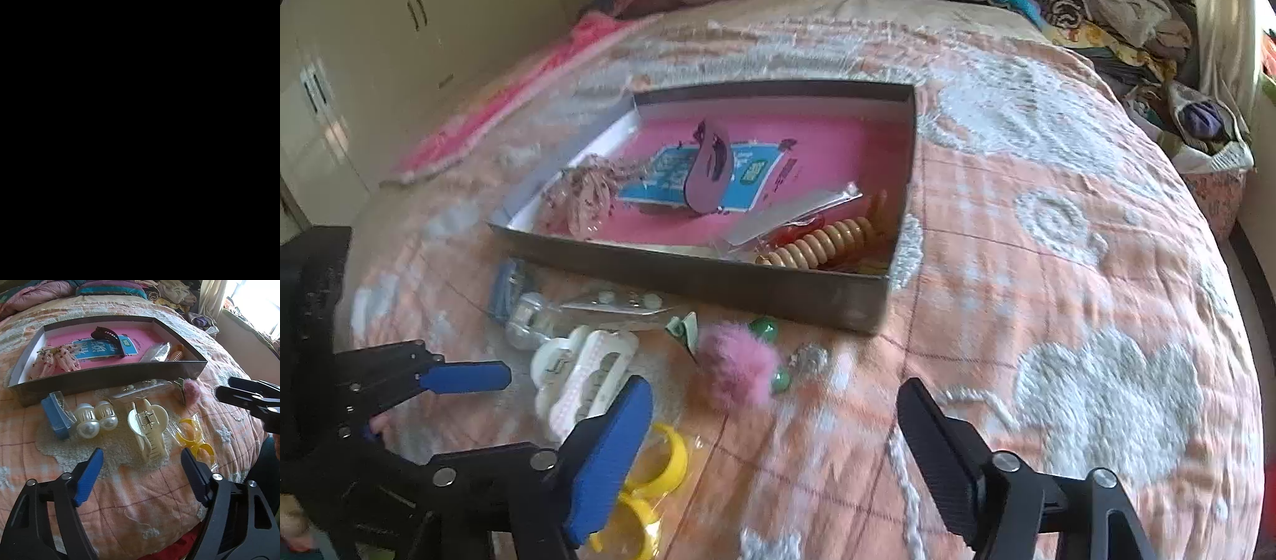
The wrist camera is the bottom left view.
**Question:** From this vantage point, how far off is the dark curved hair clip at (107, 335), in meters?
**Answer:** 0.212m.

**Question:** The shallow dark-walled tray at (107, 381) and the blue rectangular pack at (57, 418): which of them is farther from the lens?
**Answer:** The shallow dark-walled tray.

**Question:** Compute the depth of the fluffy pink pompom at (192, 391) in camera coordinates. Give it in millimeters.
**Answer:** 170mm.

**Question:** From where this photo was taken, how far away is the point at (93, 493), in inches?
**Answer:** 4.4in.

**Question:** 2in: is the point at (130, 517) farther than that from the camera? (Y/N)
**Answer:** Y.

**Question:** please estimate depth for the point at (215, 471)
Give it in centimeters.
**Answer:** 15.3cm.

